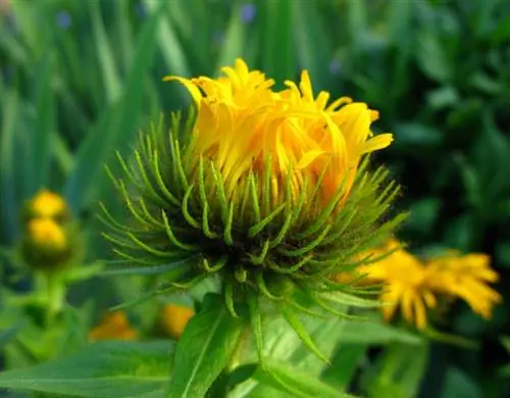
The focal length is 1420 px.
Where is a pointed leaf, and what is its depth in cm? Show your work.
Pixel: (302, 332)
Edge pixels: (283, 306), (326, 362)
Size in the image = sqrt((326 - 283)**2 + (362 - 306)**2) = 71 px
Actual size ~ 1.3 cm
Distance = focal length * actual size / size in the image = 1420 * 1.3 / 71 = 26.0 cm
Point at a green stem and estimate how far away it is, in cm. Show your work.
Pixel: (53, 296)
Edge pixels: (50, 325), (54, 272)
Size in the image = sqrt((54 - 50)**2 + (325 - 272)**2) = 53 px
Actual size ~ 1.5 cm
Distance = focal length * actual size / size in the image = 1420 * 1.5 / 53 = 40.2 cm
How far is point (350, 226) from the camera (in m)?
0.261
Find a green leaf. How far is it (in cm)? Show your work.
Pixel: (112, 126)
Edge pixels: (75, 209), (163, 3)
Size in the image = sqrt((163 - 75)**2 + (209 - 3)**2) = 224 px
Actual size ~ 7.7 cm
Distance = focal length * actual size / size in the image = 1420 * 7.7 / 224 = 48.8 cm
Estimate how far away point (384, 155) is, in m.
0.564
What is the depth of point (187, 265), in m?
0.268
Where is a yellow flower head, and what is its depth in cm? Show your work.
Pixel: (256, 190)
Edge pixels: (103, 208), (387, 173)
Size in the image = sqrt((387 - 103)**2 + (208 - 173)**2) = 286 px
Actual size ~ 5.2 cm
Distance = focal length * actual size / size in the image = 1420 * 5.2 / 286 = 25.8 cm
